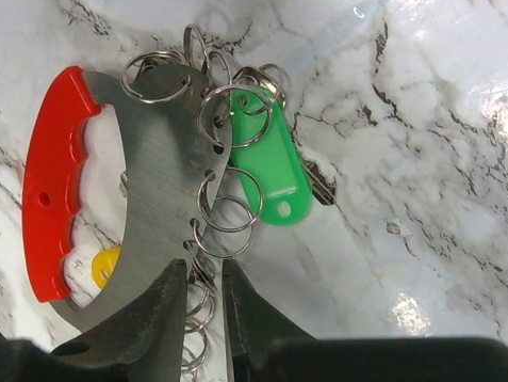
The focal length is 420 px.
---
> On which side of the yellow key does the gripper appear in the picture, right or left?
right
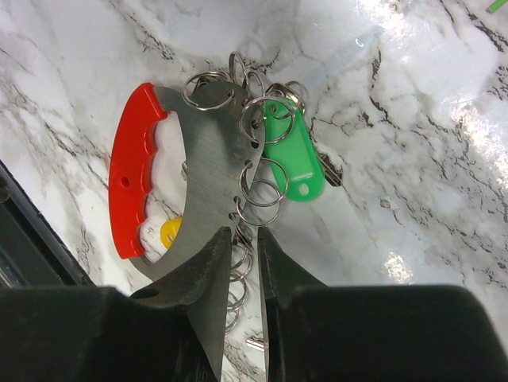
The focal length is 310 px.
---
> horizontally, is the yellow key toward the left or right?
left
